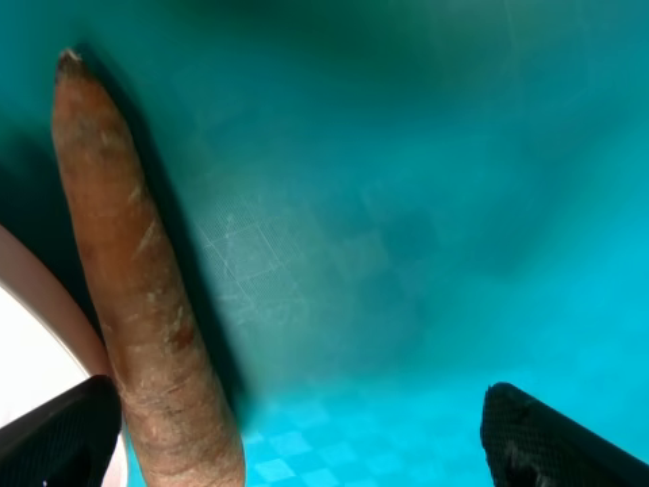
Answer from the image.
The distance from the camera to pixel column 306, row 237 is 10.7 centimetres.
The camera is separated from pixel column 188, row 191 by 9.9 centimetres.
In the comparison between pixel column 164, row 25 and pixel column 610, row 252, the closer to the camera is pixel column 164, row 25.
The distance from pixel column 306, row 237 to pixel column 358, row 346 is 4.0 centimetres.
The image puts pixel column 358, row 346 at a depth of 12.8 centimetres.
